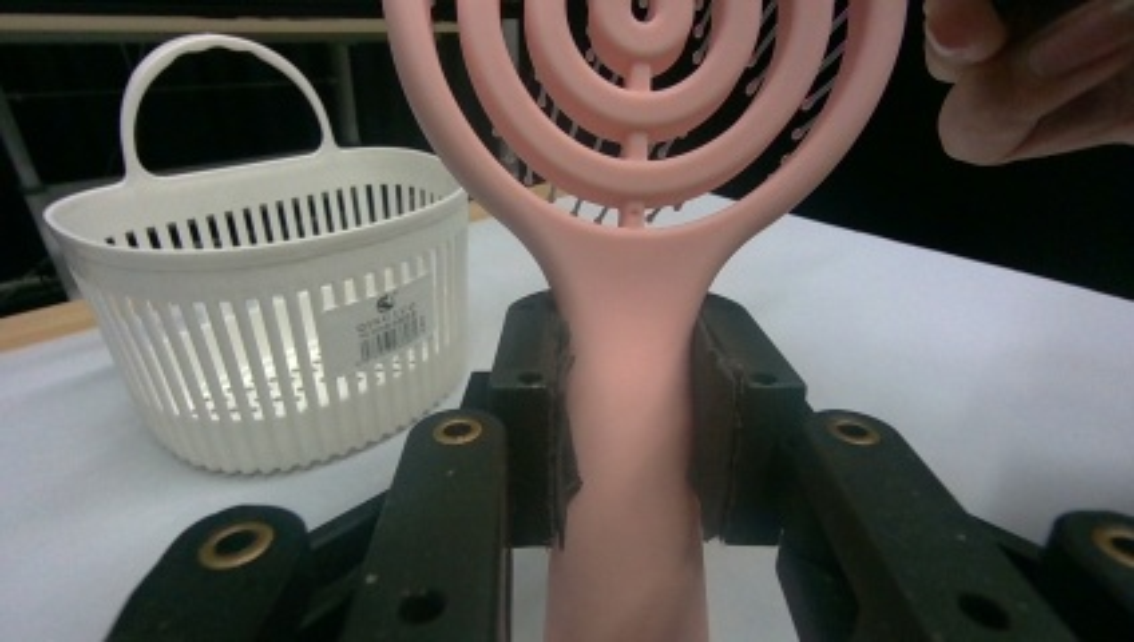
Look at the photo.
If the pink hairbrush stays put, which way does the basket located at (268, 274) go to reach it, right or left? right
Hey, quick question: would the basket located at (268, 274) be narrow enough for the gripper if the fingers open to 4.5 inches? no
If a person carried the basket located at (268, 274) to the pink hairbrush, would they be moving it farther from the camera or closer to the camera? closer
